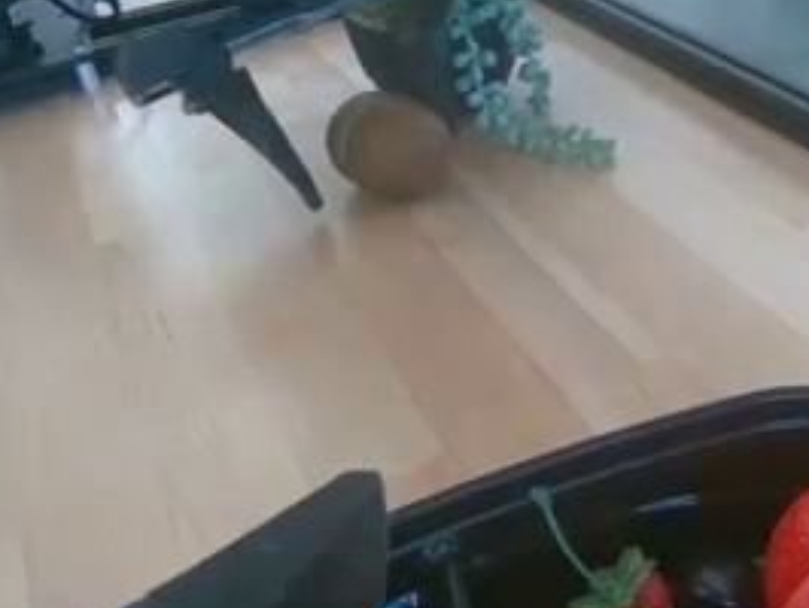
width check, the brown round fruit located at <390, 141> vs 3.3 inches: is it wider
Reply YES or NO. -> NO.
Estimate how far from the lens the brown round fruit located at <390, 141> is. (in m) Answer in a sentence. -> Relative to the camera, the brown round fruit located at <390, 141> sits at a depth of 0.480 metres.
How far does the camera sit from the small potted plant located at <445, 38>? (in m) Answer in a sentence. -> In camera coordinates, the small potted plant located at <445, 38> has a depth of 0.507 metres.
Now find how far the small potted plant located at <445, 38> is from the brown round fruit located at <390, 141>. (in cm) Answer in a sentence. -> The segment joining the brown round fruit located at <390, 141> and the small potted plant located at <445, 38> has a length of 7.0 centimetres.
